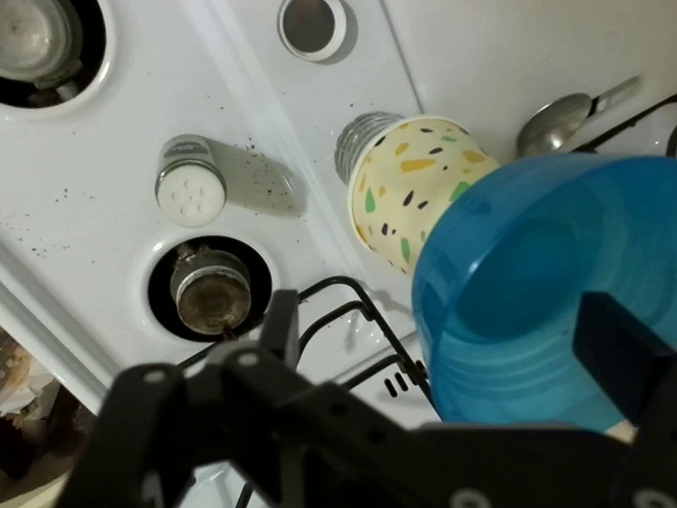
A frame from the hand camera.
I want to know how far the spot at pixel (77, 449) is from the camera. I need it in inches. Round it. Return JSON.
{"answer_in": 24}
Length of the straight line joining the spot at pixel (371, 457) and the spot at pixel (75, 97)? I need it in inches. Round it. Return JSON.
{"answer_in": 14}
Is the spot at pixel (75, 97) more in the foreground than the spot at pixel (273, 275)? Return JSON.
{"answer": true}
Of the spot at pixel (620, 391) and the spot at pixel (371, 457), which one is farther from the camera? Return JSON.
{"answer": "spot at pixel (620, 391)"}
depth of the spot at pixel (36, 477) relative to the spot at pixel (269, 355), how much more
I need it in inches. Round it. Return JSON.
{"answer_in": 18}
